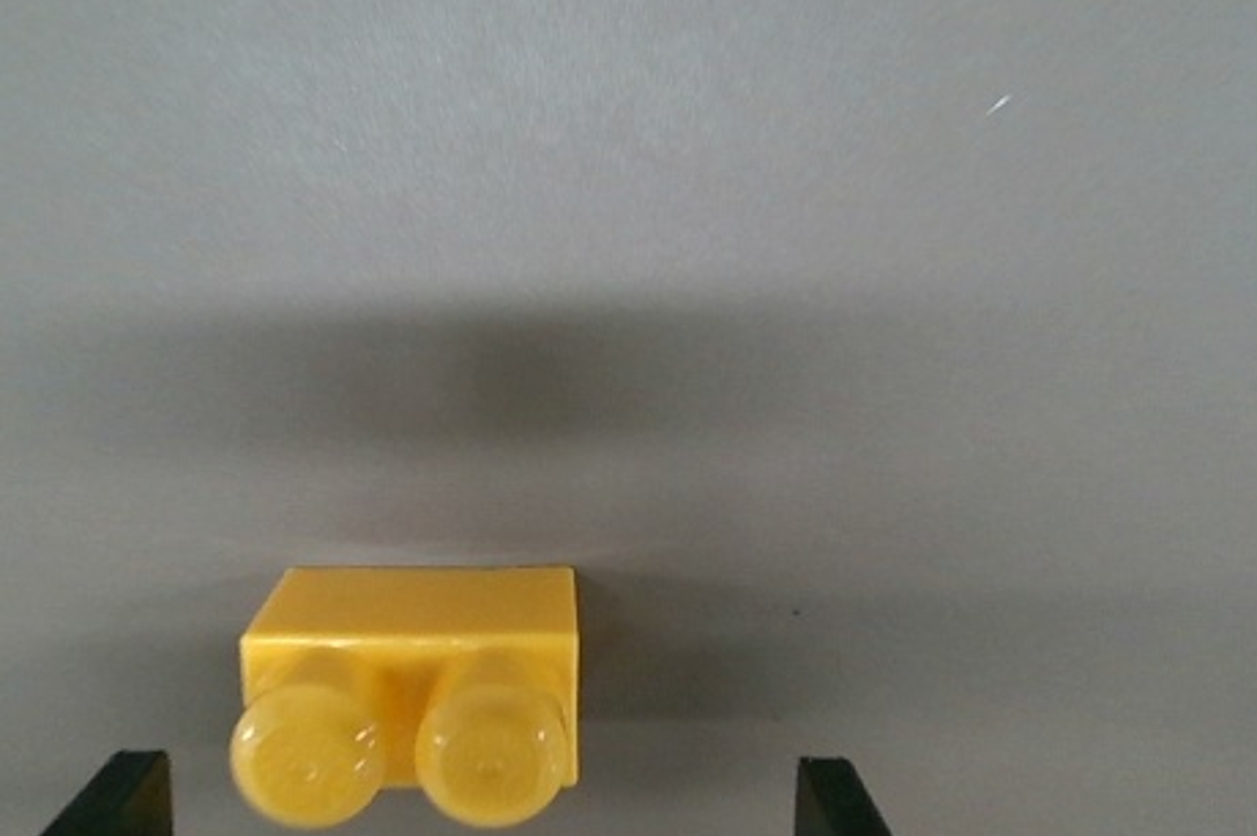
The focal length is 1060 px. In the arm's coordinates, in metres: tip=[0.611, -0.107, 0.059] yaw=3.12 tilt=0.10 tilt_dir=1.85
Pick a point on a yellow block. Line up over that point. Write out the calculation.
Yellow block: pixel (427, 681)
Spot straight below the gripper: (492, 720)
Offset right in the image ≈ -0.013 m
Offset up in the image ≈ 0.000 m
Image right, in the arm's axes = (cos(yaw), sin(yaw)) = (cos(3.12), sin(3.12)) = (-1.000, 0.022)
Image up, in the arm's axes = (-sin(yaw), cos(yaw)) = (-0.022, -1.000)
Move = offset right · image right + offset up · image up = -0.013 · (-1.000, 0.022) + 0.000 · (-0.022, -1.000) = (0.013, 0.000) m
Goal = tip + move = (0.611, -0.107) + (0.013, 0.000) = (0.624, -0.107) m
Length of the move = √(0.013² + 0.000²) = 0.013 m
Lined up to begin with (within 0.02 m)? 0.013 < 0.02, so yes
